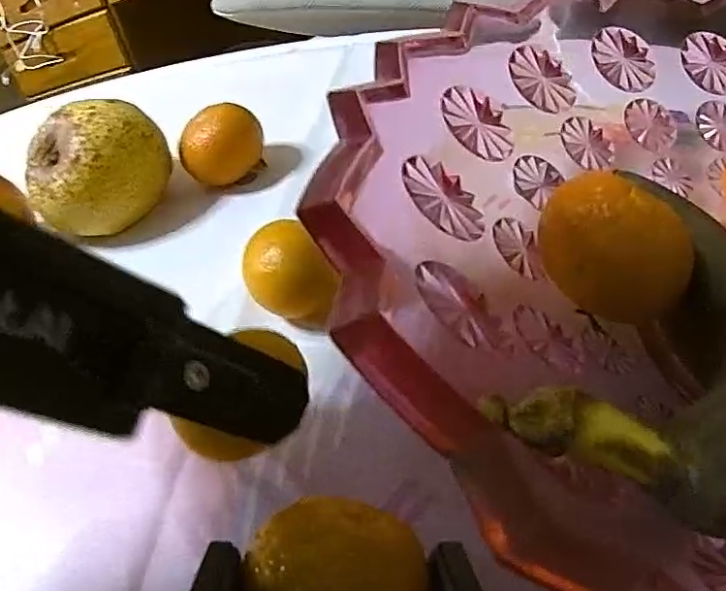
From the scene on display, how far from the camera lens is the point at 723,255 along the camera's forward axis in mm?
149

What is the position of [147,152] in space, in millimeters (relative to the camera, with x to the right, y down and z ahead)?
(-92, -65, 242)

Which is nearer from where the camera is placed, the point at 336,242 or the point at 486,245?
the point at 336,242

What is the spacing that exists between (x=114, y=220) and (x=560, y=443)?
21.7 centimetres

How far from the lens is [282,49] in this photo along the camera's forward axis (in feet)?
1.226

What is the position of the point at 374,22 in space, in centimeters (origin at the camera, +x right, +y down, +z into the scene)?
(1.0, -19.5, 39.0)

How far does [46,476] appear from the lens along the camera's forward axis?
174 mm

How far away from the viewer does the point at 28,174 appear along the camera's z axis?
238 mm

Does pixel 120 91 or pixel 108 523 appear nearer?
pixel 108 523

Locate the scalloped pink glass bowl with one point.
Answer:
(526, 541)

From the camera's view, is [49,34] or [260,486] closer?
[260,486]

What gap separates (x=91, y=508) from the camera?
162 mm

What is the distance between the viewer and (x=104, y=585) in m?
0.144

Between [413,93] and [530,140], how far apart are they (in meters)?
0.048

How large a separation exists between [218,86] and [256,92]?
3.6 centimetres

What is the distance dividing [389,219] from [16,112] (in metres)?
0.452

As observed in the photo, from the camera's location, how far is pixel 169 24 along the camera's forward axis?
123.2 cm

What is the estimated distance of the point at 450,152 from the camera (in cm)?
17.4
